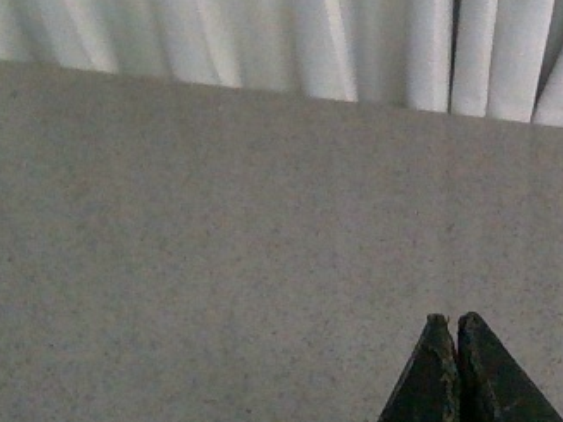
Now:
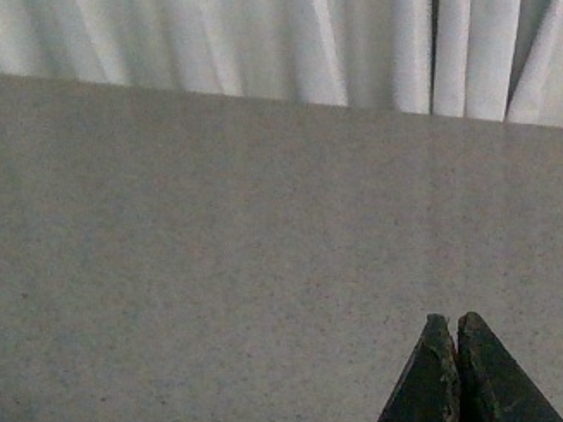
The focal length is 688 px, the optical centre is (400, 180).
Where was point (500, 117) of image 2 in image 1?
[526, 119]
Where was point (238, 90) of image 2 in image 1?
[236, 80]
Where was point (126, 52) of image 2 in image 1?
[115, 41]
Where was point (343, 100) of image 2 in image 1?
[352, 96]
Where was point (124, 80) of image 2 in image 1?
[112, 67]
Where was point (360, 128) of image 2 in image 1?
[372, 130]
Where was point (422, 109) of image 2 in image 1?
[440, 107]
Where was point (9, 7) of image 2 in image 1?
out of view
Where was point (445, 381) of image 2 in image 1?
on the gripper
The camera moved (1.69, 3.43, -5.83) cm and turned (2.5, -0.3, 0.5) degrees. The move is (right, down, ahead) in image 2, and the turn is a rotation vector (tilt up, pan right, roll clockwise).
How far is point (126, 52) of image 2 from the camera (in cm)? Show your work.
Same point in image 1: (115, 41)
Lens distortion: small
Corrected for the turn = (115, 41) rotated by (-2.5, 0.3, -0.5) degrees = (120, 75)
Shift in y = 75 - 52 = 23 px
Pixels from centre = 75 - 180 = -105 px
Depth = (focal length * move down - pixels from centre * move ahead) / shift = (688 * 3.43 - (-105) * (-5.83)) / 23 = (2359.84 - 612.15) / 23 = 1747.69 / 23 = 76.0 cm
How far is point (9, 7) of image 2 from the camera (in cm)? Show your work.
Same point in image 1: out of view, so can't triangulate
Estimated depth ~ 78.4 cm
